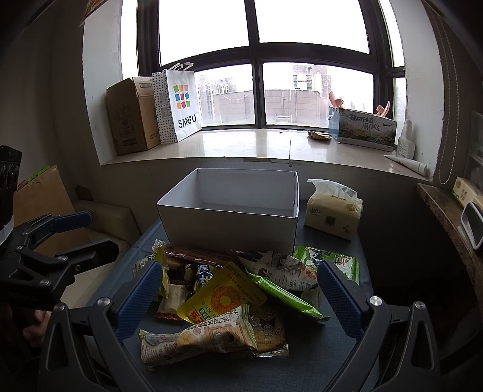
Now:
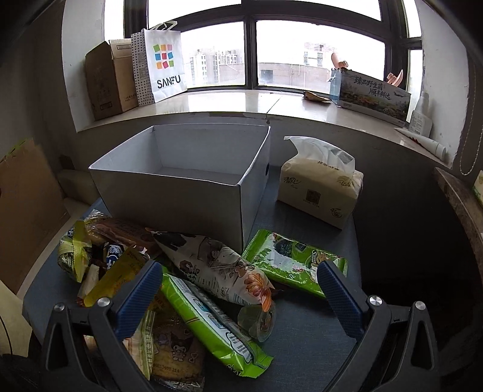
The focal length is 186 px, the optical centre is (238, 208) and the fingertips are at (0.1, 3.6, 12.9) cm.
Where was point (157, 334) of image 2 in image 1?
[250, 321]
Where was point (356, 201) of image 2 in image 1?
[359, 220]
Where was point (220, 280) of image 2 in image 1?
[289, 276]
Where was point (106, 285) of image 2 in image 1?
[203, 294]
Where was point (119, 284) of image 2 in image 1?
[217, 291]
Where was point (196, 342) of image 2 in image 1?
[278, 320]
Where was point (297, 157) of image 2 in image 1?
[316, 193]
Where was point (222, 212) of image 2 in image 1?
[282, 234]
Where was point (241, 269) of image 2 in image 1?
[301, 267]
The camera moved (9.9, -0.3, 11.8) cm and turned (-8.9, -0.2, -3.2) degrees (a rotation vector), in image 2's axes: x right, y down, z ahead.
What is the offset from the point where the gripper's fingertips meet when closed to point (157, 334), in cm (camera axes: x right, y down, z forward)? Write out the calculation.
Match in image 1: (250, 321)
Lens distortion: too large to triangulate
Estimated depth ≈ 15.5 cm
Right of the camera ≈ -8.8 cm
Down from the camera ≈ 13.7 cm
From the fingertips = (right, down, depth) - fingertips = (-8.8, 13.7, 15.5) - (0.1, 3.6, 12.9) = (-8.9, 10.1, 2.6) cm
Between the fingers? no
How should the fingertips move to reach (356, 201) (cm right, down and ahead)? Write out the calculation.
Match in image 1: (359, 220)
Lens distortion: too large to triangulate
Estimated depth ≈ 23.6 cm
Right of the camera ≈ 17.5 cm
Down from the camera ≈ -1.1 cm
From the fingertips = (right, down, depth) - fingertips = (17.5, -1.1, 23.6) - (0.1, 3.6, 12.9) = (17.4, -4.7, 10.7) cm
Between the fingers? no
